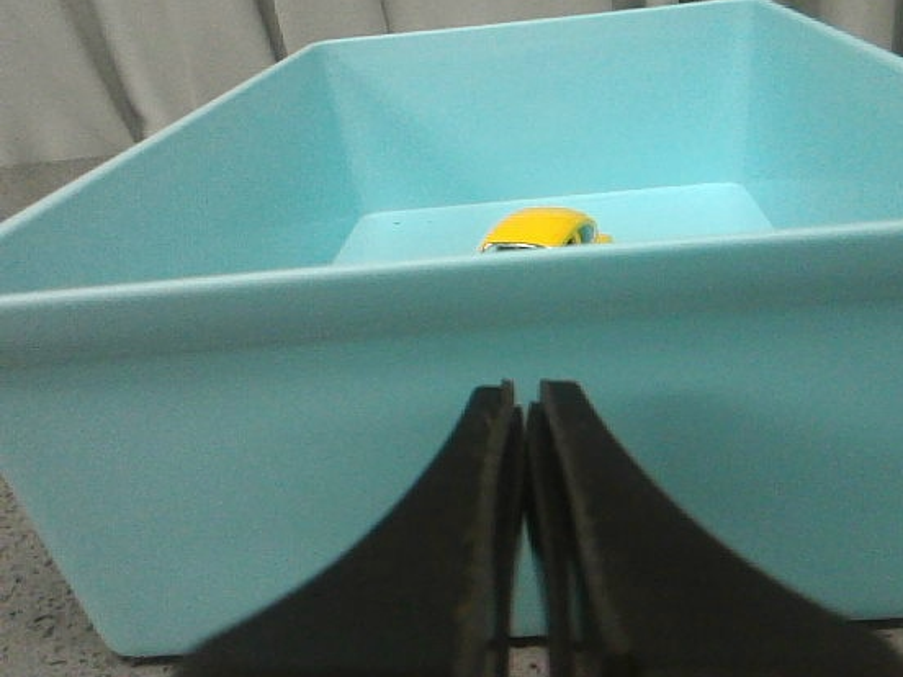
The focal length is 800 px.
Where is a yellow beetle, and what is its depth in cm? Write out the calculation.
Location: (535, 228)
Edges: (488, 232), (594, 223)
Size in pixels = √((594 − 488)² + (232 − 223)²) = 106 px
True size ≈ 4.4 cm
Depth = focal length × true size / size in pixels = 800 × 4.4 / 106 = 33.2 cm
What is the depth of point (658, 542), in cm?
7.5
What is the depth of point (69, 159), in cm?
66.3
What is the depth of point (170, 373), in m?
0.147
